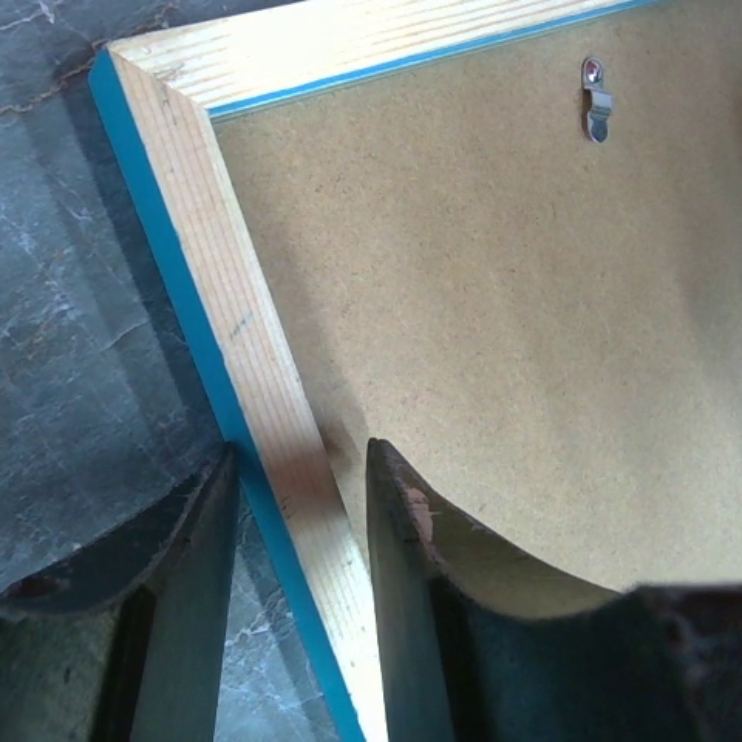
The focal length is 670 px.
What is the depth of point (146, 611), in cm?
6.4
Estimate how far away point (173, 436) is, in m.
0.147
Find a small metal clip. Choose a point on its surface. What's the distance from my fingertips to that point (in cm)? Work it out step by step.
Where the fingertips would meet: pixel (298, 457), depth ≈ 14.9 cm
Small metal clip: pixel (594, 73), depth ≈ 18.0 cm
Ahead = object depth − fingertip depth = 18.0 − 14.9 = 3.1 cm
Right of the fingertips ≈ 8.0 cm
Down from the fingertips ≈ -10.0 cm
Total distance = √(ahead² + right² + down²) = √(3.1² + 8.0² + (-10.0)²) = 13.2 cm
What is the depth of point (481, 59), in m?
0.164
